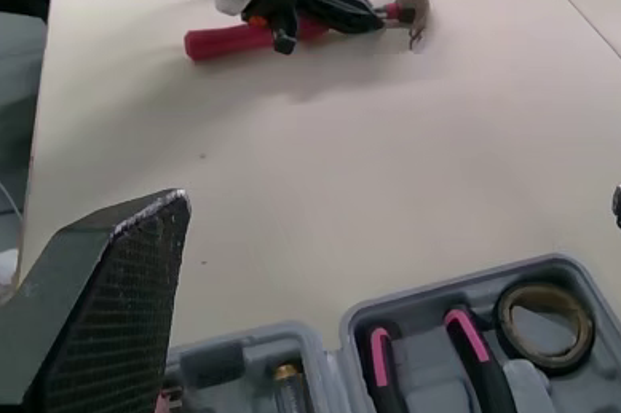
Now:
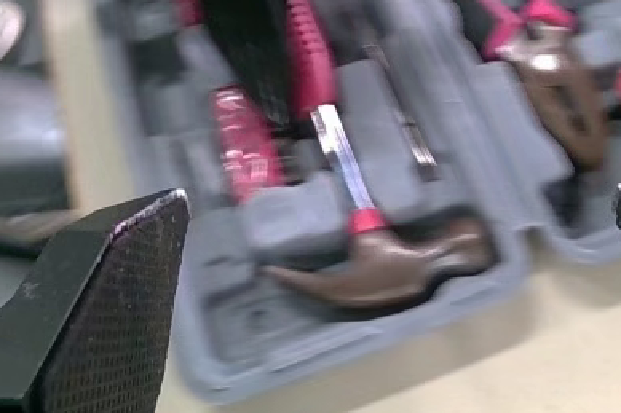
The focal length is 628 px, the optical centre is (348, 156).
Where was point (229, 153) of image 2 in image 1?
out of view
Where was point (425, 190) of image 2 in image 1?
out of view
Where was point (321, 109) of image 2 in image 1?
out of view
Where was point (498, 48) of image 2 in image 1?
out of view
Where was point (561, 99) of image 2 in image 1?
out of view
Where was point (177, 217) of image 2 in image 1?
on the gripper
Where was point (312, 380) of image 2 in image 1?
out of view
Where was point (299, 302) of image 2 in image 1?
out of view
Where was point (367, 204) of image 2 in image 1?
out of view
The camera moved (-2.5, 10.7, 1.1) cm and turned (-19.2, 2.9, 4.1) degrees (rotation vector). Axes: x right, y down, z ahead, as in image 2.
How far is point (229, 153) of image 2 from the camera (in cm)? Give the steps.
Match in image 1: out of view, so can't triangulate
Depth ≈ 23.2 cm
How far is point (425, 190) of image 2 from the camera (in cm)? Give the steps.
Match in image 1: out of view, so can't triangulate
Depth ≈ 22.6 cm
